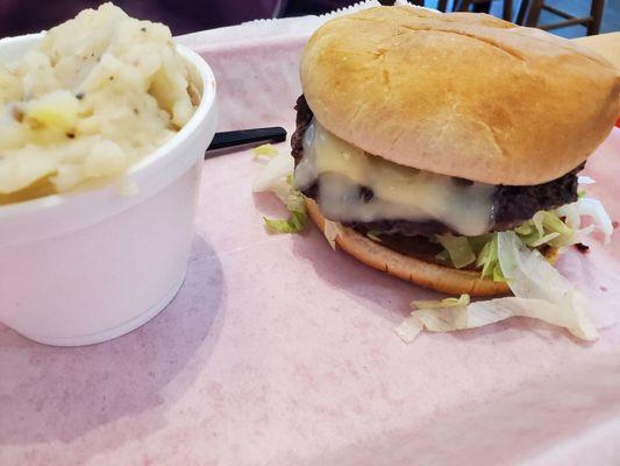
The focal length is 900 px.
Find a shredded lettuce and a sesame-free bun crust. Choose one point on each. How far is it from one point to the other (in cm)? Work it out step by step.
Shredded lettuce: at (525, 302), depth ≈ 32.5 cm
Sesame-free bun crust: at (460, 92), depth ≈ 30.5 cm
Difference across the image ≈ 7.7 cm
Depth difference = 32.5 - 30.5 = 2.0 cm
Total distance = sqrt(difference across the image^2 + depth difference^2) = sqrt(7.7^2 + 2.0^2) = 8.0 cm
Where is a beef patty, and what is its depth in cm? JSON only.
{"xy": [503, 196], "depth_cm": 31.8}
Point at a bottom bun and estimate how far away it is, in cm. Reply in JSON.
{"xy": [413, 263], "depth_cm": 33.4}
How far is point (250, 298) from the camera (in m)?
0.331
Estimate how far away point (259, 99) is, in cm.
43.3
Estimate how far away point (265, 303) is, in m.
0.329
